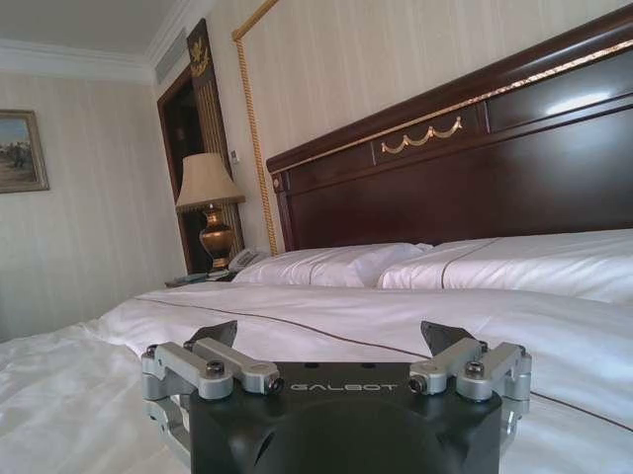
<question>what is distance of the spot at column 31, row 128 to the camera</question>
<answer>About 287 cm from the camera.</answer>
<question>Ranking the spot at column 75, row 92 and the spot at column 481, row 179 by distance from the camera, which comes out farther?</question>
<answer>The spot at column 75, row 92, I'd say.</answer>
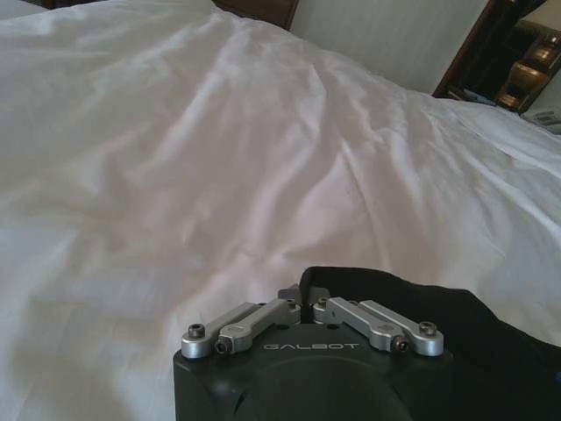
<question>what is distance of the spot at column 64, row 300 to the camera</question>
<answer>About 18 cm from the camera.</answer>
<question>Ranking the spot at column 181, row 148 and the spot at column 50, row 249 by distance from the camera, which comes out farther?</question>
<answer>The spot at column 181, row 148, I'd say.</answer>
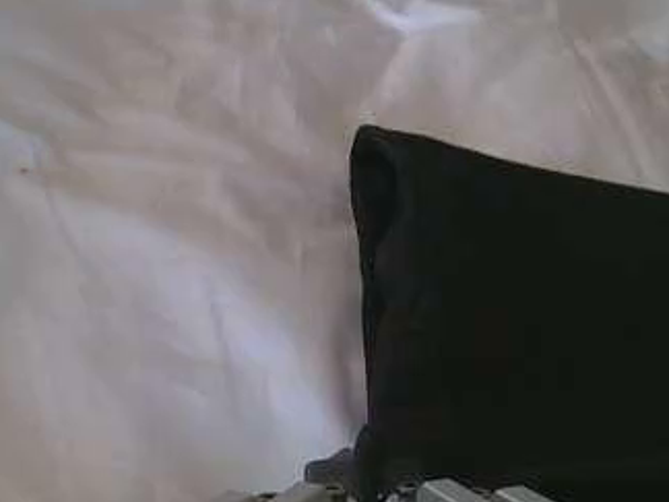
<question>what is distance of the spot at column 129, row 374 to the camera</question>
<answer>About 27 cm from the camera.</answer>
<question>Ranking the spot at column 133, row 189 and the spot at column 585, row 197 by distance from the camera, which comes out farther?</question>
<answer>The spot at column 585, row 197, I'd say.</answer>
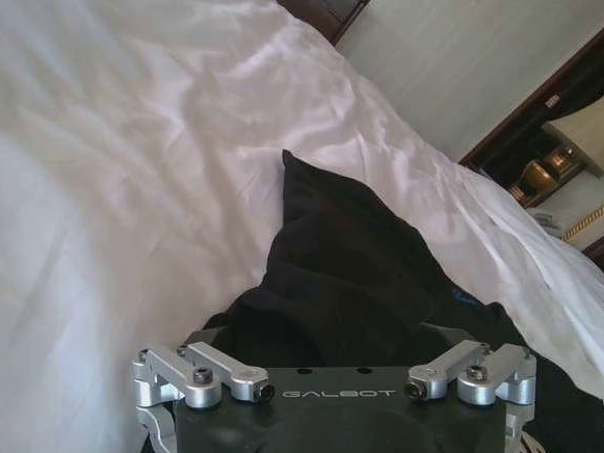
<question>what is distance of the spot at column 493, row 14 to the camera</question>
<answer>About 308 cm from the camera.</answer>
<question>Ranking the spot at column 236, row 15 and the spot at column 595, row 15 by distance from the camera, which comes out farther?</question>
<answer>The spot at column 595, row 15, I'd say.</answer>
